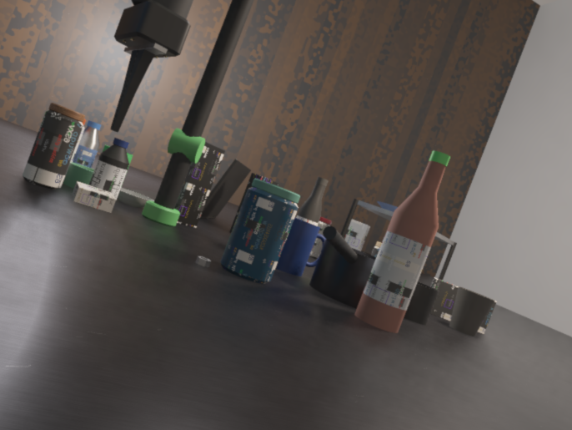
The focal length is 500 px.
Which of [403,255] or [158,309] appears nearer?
[158,309]

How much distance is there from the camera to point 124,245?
684mm

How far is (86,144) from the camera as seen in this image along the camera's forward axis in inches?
46.07

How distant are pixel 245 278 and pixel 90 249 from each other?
0.847 feet

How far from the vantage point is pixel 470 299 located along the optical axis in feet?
3.755

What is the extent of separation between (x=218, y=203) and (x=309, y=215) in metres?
0.395

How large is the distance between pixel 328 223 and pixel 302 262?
0.590m

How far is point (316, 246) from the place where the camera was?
1.614 meters

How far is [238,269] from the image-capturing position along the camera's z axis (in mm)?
774

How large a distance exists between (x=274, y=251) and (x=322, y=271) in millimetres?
189

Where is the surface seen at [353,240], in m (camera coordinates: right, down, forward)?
(0.222, 0.083, 1.647)

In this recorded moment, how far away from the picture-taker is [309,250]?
105.5 centimetres

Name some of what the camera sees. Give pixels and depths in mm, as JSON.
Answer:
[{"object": "cup", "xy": [469, 311], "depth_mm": 1145}, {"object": "bottle", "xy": [403, 252], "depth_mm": 794}, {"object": "jar", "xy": [53, 147], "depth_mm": 927}]

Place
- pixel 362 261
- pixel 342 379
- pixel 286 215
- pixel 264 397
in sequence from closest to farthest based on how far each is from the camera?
pixel 264 397, pixel 342 379, pixel 286 215, pixel 362 261

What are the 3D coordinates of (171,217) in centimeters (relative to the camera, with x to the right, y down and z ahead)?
(-24.1, 0.5, 105.1)

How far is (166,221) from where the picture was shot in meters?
1.046

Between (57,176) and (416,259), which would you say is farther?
(57,176)

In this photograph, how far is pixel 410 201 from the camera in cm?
81.3
